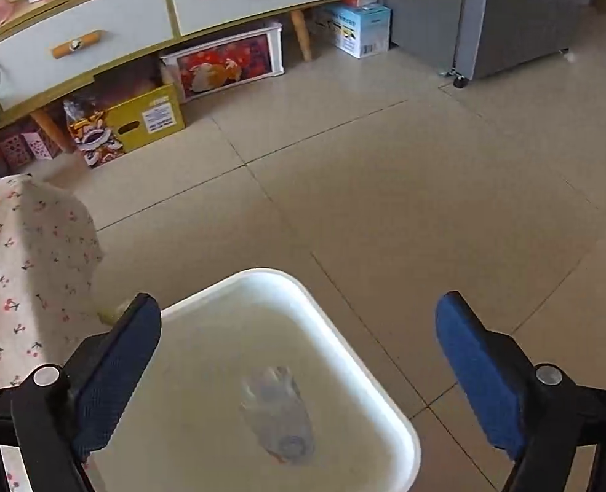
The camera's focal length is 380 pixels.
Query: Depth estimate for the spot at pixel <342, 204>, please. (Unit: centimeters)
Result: 71.5 cm
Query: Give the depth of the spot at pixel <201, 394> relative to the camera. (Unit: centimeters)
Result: 40.5 cm
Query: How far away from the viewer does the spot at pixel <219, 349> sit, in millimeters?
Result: 361 mm
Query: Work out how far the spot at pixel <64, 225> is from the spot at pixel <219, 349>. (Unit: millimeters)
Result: 282 mm
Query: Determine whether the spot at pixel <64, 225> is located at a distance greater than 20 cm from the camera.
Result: yes
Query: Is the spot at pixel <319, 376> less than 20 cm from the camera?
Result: no
